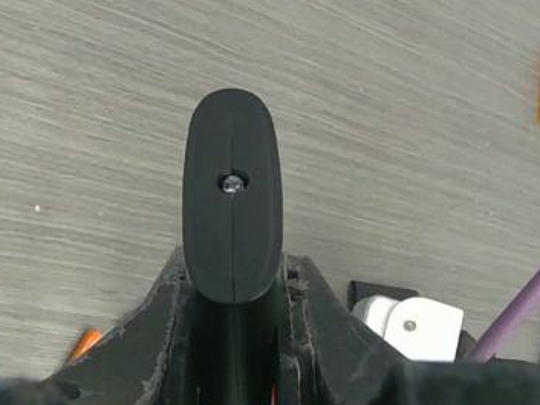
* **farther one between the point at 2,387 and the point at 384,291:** The point at 384,291
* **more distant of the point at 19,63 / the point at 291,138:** The point at 291,138
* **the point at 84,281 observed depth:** 379 millimeters
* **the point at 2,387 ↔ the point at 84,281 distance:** 359 millimeters
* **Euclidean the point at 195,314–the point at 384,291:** 421 millimeters
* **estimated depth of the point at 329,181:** 494 millimeters
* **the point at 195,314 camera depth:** 98 millimeters
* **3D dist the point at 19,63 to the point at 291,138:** 194 millimeters
